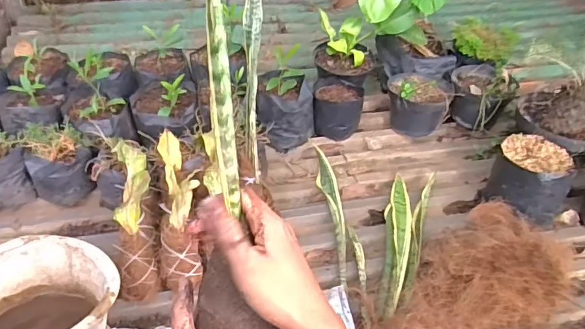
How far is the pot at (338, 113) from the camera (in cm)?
123.1
